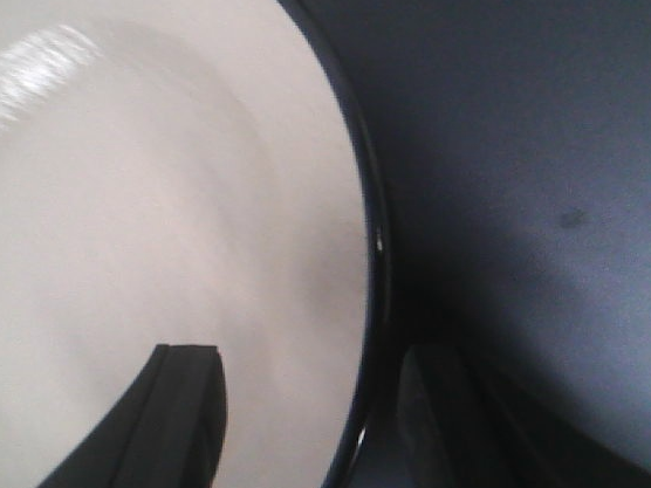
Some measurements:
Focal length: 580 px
Input: For this image, determine the depth of the spot at [386, 401]. (in mm)
Output: Estimated at 149mm.
Input: For this image, determine the depth of the spot at [87, 428]. (in mm)
Output: Estimated at 198mm.
Input: For this image, determine the depth of the spot at [552, 253]. (in mm)
Output: Estimated at 142mm.
